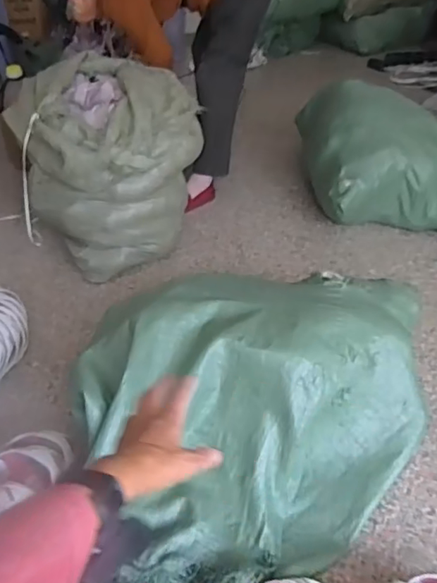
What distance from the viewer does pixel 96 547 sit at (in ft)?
1.47

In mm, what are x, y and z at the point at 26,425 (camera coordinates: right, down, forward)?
(-437, 303, 1173)

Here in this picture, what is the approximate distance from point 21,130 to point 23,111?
66 millimetres

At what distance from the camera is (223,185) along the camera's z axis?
2062 millimetres

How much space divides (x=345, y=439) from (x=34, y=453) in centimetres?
59.4

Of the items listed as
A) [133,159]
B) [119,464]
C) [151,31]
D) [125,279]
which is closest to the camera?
[119,464]

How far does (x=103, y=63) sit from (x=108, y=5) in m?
0.19

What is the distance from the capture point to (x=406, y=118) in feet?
5.77

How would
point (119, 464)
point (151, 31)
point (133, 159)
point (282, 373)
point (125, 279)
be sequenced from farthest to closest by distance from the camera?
point (151, 31) → point (125, 279) → point (133, 159) → point (282, 373) → point (119, 464)

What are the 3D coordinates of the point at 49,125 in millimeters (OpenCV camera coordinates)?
(-485, -477, 1460)

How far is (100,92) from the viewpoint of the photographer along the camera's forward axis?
5.361ft

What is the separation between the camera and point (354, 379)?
41.04 inches

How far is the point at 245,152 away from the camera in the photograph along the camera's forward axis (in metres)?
2.49

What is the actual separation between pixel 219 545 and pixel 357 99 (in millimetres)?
1445

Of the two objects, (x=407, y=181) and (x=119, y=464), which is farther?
(x=407, y=181)

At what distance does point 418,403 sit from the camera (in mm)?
1067

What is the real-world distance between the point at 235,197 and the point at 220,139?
215 mm

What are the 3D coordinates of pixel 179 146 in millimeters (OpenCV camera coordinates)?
(-115, -416, 1498)

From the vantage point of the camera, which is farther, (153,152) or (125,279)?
(125,279)

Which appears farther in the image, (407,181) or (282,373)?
(407,181)

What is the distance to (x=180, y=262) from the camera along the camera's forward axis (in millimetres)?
1677

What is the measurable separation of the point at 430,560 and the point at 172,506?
457 mm

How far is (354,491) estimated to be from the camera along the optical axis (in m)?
1.04
